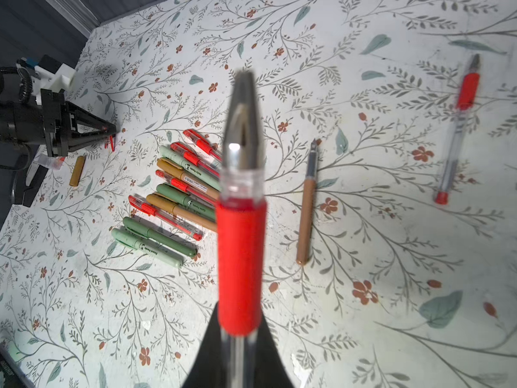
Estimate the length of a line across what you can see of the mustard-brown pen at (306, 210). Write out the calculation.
True span ≈ 12.4 cm
Endpoints: (302, 265), (313, 140)
Apparent span = sqrt((313 - 302)^2 + (265 - 140)^2) = 125 px
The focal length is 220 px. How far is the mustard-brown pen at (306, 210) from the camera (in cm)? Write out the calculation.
Depth = focal length * true span / apparent span = 220 * 12.4 / 125 = 21.8 cm
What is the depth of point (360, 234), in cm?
19.9
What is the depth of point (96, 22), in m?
0.654
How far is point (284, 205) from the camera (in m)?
0.238
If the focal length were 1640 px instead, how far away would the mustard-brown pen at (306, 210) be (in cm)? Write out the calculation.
Depth = focal length * true span / apparent span = 1640 * 12.4 / 125 = 162.7 cm
